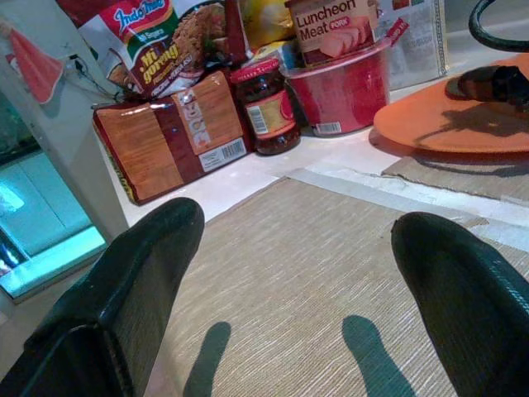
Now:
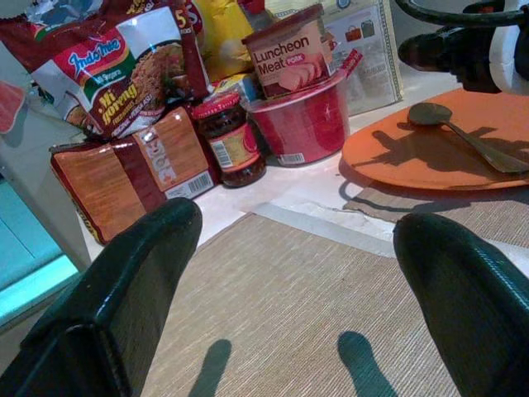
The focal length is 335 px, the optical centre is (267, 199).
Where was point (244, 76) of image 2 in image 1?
[283, 43]
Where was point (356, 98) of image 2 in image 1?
[398, 71]
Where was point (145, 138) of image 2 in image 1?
[184, 100]
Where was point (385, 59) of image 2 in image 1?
[433, 29]
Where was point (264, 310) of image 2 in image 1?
[300, 262]
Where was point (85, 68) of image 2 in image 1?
[129, 25]
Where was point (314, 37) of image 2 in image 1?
[361, 1]
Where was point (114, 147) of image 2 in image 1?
[153, 107]
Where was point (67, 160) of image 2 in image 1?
[108, 116]
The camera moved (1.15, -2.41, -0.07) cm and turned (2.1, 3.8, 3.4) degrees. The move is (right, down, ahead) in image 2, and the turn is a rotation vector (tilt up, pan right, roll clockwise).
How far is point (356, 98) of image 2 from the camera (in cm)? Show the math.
Same point in image 1: (398, 71)
Lens distortion: small
Corrected for the turn = (398, 71) rotated by (-2.1, -3.8, -3.4) degrees = (364, 81)
Parallax in y = 81 - 98 = -17 px
Pixels from centre = 81 - 199 = -118 px
Depth = (focal length · move down - pixels from centre · move ahead) / parallax = (335 · (-2.41) - (-118) · (-0.07)) / (-17) = (-807.35 - 8.26) / (-17) = -815.61 / (-17) = 48.0 cm
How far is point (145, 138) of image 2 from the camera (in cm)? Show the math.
Same point in image 1: (184, 100)
Lens distortion: small
Corrected for the turn = (184, 100) rotated by (-2.1, -3.8, -3.4) degrees = (155, 117)
Parallax in y = 117 - 138 = -21 px
Pixels from centre = 117 - 199 = -82 px
Depth = (focal length · move down - pixels from centre · move ahead) / parallax = (335 · (-2.41) - (-82) · (-0.07)) / (-21) = (-807.35 - 5.74) / (-21) = -813.09 / (-21) = 38.7 cm
